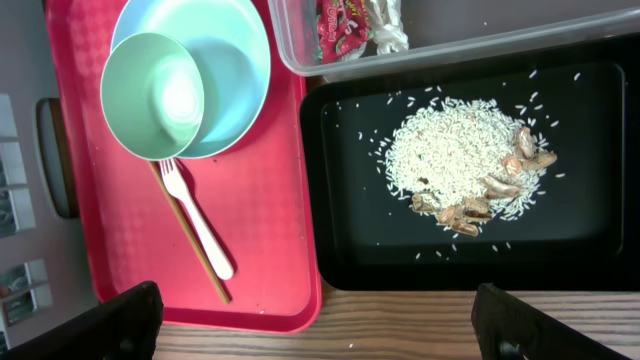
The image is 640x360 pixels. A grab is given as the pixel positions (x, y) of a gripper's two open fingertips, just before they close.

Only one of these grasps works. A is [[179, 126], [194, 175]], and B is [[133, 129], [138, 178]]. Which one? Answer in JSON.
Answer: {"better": "A", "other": "finger_hits_object"}

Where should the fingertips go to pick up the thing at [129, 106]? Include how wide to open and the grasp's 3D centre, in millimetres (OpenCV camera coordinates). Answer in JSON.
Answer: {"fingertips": [[154, 22], [168, 68]], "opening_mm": 47, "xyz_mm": [-157, -135, 324]}

